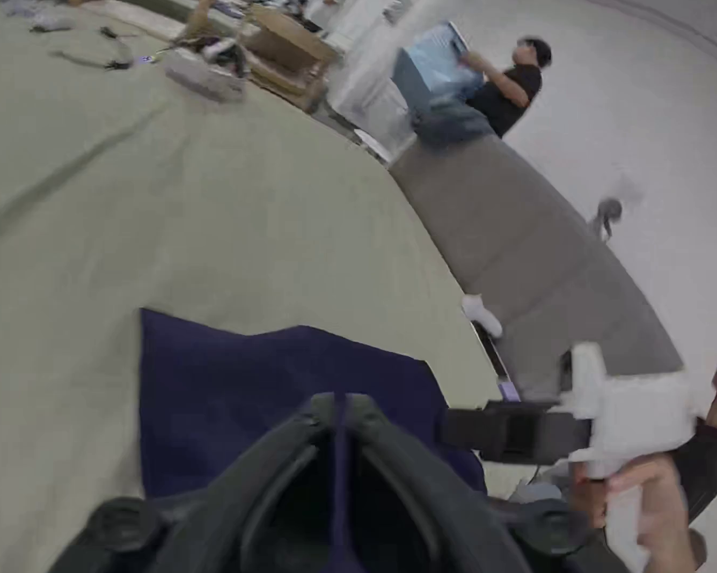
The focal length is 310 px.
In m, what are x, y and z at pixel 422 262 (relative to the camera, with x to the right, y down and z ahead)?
(0.155, -0.057, 0.724)

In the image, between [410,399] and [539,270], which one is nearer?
[410,399]

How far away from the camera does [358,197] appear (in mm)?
705

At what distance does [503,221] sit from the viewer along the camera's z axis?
76.3cm

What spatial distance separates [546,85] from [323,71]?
205.0 cm

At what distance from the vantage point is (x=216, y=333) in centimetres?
24.6

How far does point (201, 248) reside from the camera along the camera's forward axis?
289mm

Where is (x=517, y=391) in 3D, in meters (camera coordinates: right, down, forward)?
(0.377, 0.253, 0.641)

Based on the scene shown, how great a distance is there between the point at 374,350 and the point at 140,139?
1.405 feet

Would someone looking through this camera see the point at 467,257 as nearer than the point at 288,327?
No

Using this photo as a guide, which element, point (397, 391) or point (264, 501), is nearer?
point (264, 501)

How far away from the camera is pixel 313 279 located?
1.296 feet

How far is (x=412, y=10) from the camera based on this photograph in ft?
8.678

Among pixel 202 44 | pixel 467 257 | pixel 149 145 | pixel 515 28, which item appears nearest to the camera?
pixel 149 145

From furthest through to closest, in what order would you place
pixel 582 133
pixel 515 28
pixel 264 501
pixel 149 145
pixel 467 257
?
pixel 515 28 → pixel 582 133 → pixel 467 257 → pixel 149 145 → pixel 264 501

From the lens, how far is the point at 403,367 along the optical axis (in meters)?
0.413

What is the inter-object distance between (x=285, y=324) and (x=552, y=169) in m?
2.406

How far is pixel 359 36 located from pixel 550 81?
290.4 centimetres

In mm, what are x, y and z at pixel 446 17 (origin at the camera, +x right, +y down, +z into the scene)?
(1096, -3163, 2577)

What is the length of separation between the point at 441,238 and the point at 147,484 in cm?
91.2

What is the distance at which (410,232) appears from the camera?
818 mm

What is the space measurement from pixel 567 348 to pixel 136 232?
787mm

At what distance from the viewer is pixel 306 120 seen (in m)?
0.871
